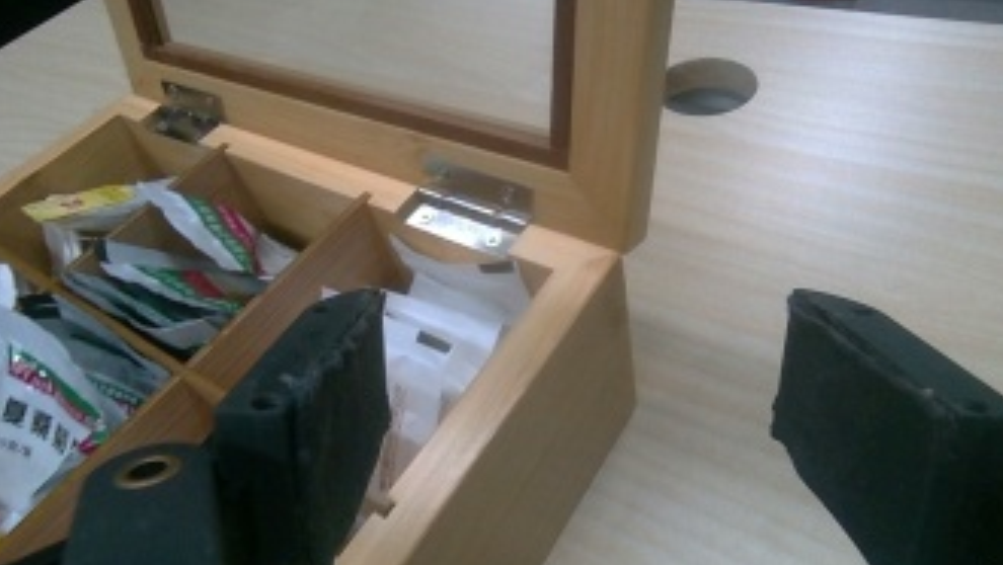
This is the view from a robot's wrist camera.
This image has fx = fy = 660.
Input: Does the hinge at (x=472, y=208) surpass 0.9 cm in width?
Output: Yes.
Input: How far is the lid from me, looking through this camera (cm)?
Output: I'd estimate 19.5 cm.
